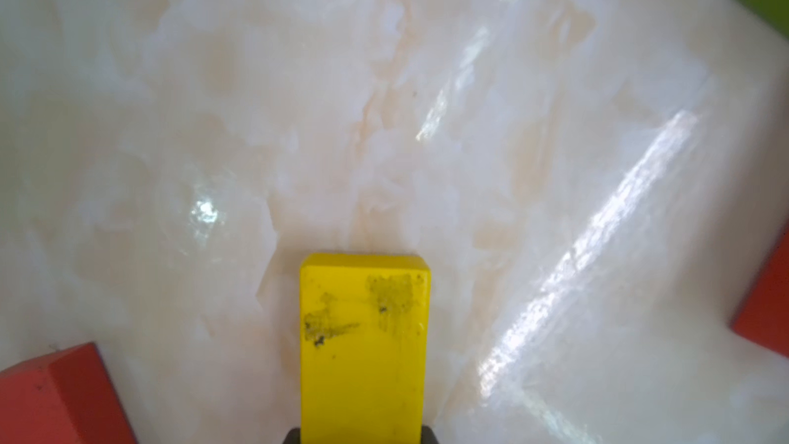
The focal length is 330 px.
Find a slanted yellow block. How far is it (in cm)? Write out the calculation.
Location: (365, 294)
Edge pixels: (301, 380), (423, 383)
Span in pixels = √((423 − 301)² + (383 − 380)²) = 122 px
Actual span ≈ 2.9 cm
Distance from the camera = focal length × actual span ÷ span in pixels = 330 × 2.9 ÷ 122 = 7.8 cm
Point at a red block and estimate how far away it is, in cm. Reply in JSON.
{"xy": [48, 406], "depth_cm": 9.3}
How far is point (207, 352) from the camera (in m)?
0.101
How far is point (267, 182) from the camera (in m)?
0.089
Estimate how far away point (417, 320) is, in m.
0.075
